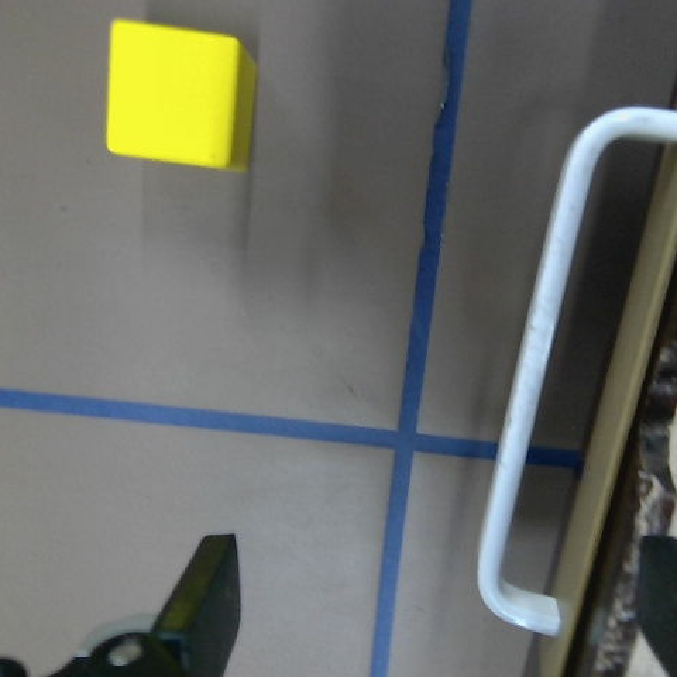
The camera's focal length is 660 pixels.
(1) I want to know the distance between the gripper fingertips and the white handle. Answer in millimetres. Leave out the unit.
Solution: 89
(2) find the forward offset of the yellow block from the fingertips along the gripper's axis
Answer in millimetres. Leave out the unit.
Solution: 115
(3) So is the yellow block left of the fingers, or right of them?
Solution: left
(4) Would the jaws have to travel up or down in the wrist-cam image to be aimed directly at the yellow block?
Solution: up
